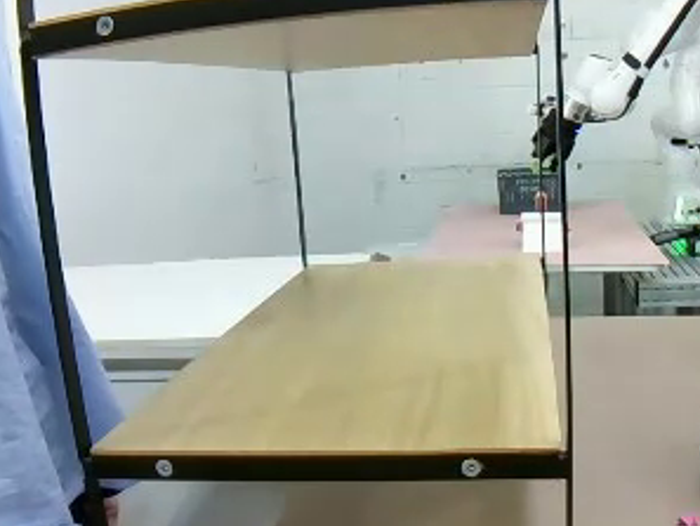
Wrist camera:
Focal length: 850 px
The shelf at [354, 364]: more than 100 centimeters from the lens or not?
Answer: No.
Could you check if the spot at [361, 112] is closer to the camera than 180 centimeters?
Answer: No.
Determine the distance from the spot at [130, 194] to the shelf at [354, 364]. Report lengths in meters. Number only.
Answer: 2.049
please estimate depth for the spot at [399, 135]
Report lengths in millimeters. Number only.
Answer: 3573
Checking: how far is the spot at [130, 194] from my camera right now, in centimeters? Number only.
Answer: 237.0
